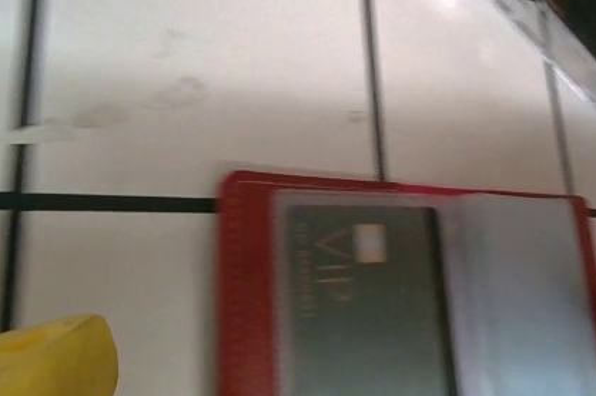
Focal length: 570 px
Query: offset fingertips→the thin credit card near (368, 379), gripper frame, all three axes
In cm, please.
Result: left: 0.6 centimetres; down: 5.6 centimetres; forward: 4.1 centimetres
